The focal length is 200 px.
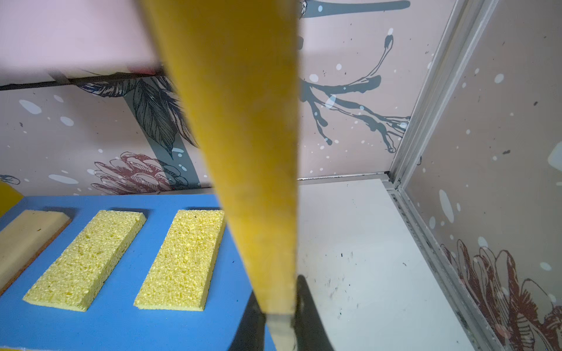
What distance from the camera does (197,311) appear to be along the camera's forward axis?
0.718ft

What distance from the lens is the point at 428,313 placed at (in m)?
0.325

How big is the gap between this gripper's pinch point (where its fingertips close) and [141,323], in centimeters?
21.9

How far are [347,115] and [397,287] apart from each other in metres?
0.343

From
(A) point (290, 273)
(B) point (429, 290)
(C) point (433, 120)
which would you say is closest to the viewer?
(A) point (290, 273)

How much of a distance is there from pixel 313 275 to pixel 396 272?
0.514 ft

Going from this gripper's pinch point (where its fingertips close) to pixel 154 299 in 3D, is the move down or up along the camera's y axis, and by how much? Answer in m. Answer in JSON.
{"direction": "down", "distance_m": 0.084}

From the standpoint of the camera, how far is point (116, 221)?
0.973 ft

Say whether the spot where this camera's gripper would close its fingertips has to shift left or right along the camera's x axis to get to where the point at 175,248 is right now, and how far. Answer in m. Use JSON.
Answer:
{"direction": "left", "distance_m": 0.140}

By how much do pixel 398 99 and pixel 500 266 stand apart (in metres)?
0.333

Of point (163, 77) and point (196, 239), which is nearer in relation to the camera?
point (196, 239)

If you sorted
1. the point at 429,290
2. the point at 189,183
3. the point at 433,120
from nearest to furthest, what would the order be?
1. the point at 429,290
2. the point at 433,120
3. the point at 189,183

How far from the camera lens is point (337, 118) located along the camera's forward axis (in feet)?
1.542

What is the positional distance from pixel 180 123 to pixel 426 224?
0.636 m

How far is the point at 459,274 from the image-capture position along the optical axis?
39.9 cm

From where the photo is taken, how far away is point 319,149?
1.724ft

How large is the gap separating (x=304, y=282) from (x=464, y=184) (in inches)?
17.43

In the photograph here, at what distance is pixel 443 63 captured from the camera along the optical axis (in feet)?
1.210

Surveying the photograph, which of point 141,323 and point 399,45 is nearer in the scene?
point 141,323

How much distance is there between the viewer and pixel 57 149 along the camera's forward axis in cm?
49.2

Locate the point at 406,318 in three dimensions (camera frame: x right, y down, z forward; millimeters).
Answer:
(208, 224, 324)

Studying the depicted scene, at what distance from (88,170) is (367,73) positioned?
0.737 metres

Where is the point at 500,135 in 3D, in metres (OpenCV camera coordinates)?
(0.338, -0.054, 0.302)

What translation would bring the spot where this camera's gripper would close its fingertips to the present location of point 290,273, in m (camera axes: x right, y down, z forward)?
(0.004, -0.020, -0.031)

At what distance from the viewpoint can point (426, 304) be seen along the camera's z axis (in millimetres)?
335

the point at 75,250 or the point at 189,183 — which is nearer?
the point at 75,250

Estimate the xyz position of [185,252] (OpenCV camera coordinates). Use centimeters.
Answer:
(-12.4, 9.8, 25.8)
